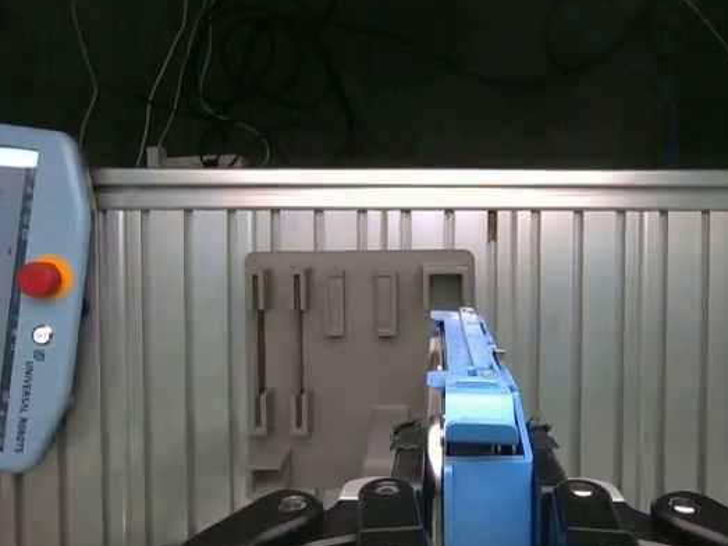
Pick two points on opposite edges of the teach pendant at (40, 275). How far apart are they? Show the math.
Actual span ≈ 28.3 cm
Opposite edges: (40, 130), (40, 458)
Apparent span = 458 − 130 = 328 px
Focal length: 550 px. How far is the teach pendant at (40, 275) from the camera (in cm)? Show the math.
Distance = focal length × actual span / apparent span = 550 × 28.3 / 328 = 47.5 cm
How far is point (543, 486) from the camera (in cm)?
11.9
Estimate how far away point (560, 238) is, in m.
0.51
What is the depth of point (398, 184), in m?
0.50
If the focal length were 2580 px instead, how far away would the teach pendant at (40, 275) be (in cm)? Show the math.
Distance = focal length × actual span / apparent span = 2580 × 28.3 / 328 = 222.6 cm
